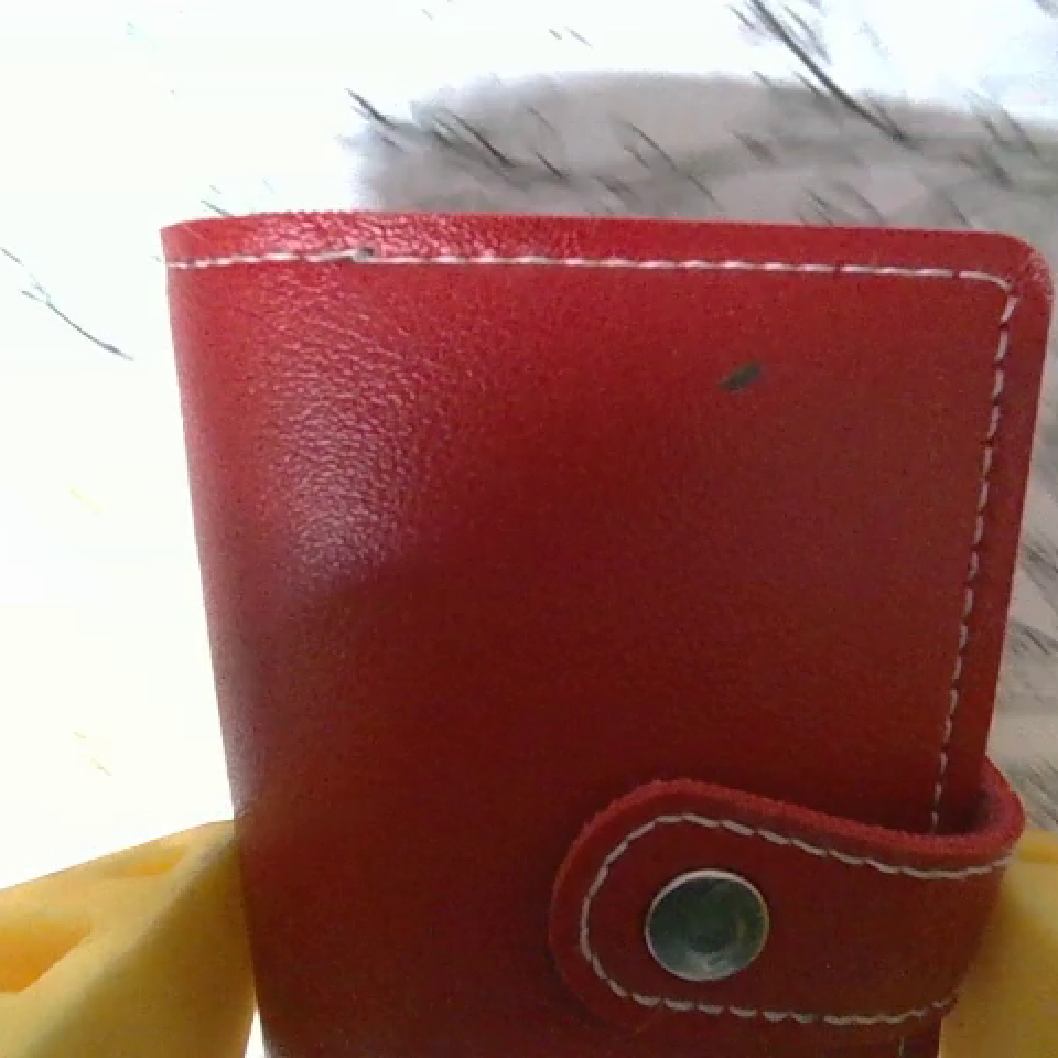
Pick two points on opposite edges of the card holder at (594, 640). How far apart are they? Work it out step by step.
Actual span ~ 6.3 cm
Edges: (210, 635), (1003, 635)
Span in pixels = 1003 - 210 = 793 px
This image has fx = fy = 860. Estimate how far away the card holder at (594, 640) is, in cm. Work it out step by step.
Distance from the camera = focal length * actual span / span in pixels = 860 * 6.3 / 793 = 6.8 cm
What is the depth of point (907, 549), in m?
0.063
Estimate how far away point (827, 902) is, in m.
0.067
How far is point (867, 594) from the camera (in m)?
0.064
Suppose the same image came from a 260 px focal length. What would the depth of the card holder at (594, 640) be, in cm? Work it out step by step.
Distance from the camera = focal length * actual span / span in pixels = 260 * 6.3 / 793 = 2.1 cm
